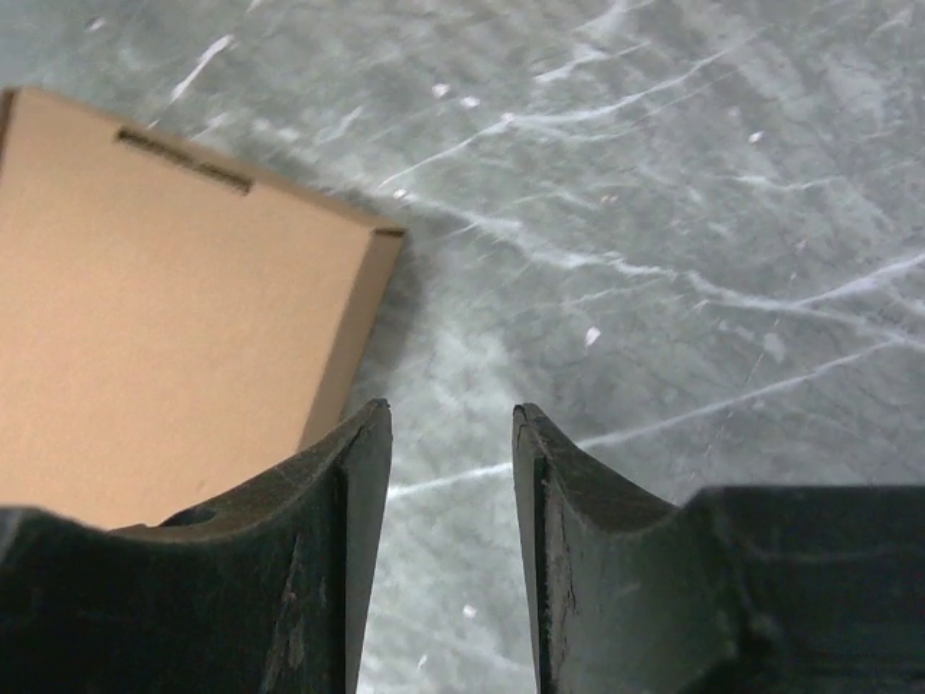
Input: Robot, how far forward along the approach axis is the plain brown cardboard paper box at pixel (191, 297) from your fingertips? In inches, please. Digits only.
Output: 1.6
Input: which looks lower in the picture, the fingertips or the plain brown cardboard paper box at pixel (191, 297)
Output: the fingertips
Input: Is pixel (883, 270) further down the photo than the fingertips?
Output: no
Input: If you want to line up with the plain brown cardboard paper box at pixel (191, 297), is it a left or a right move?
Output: left
